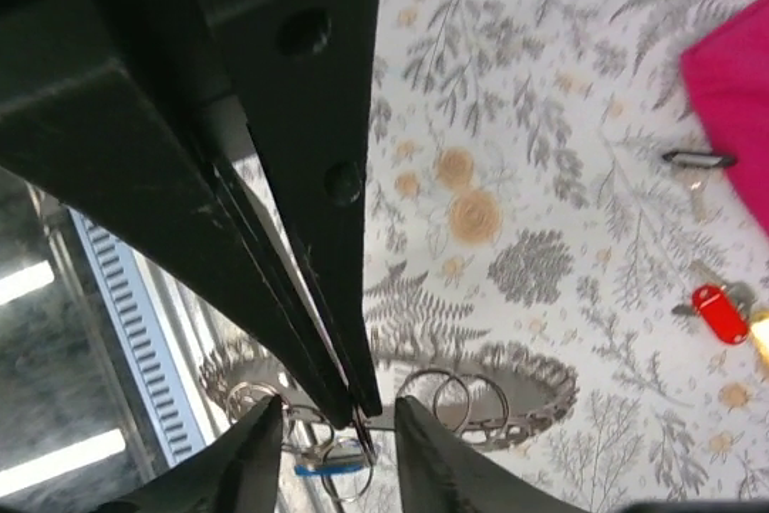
Question: In the camera view, which side of the red tag at (714, 306), left or right, faces away from the gripper?
Answer: right

Question: To get the red tag at (714, 306) closer to the gripper, should someone slide it left or right in the camera image?
Answer: left

